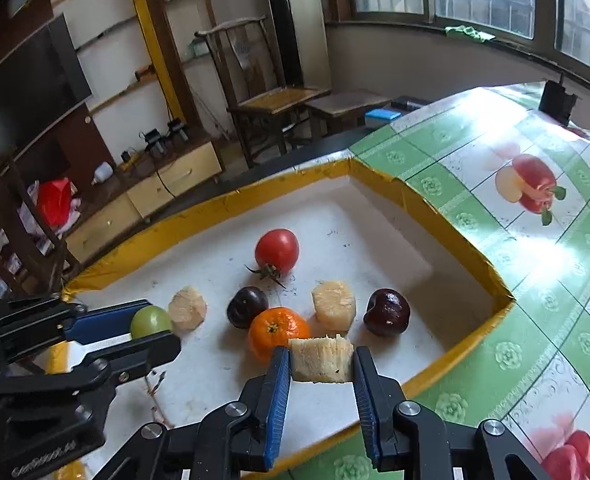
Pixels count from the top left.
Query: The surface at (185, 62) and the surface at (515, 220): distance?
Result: 194.6 cm
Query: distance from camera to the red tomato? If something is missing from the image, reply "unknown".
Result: 19.0 cm
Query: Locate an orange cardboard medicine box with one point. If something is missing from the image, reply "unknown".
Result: unknown
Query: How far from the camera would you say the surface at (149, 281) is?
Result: 22.3 cm
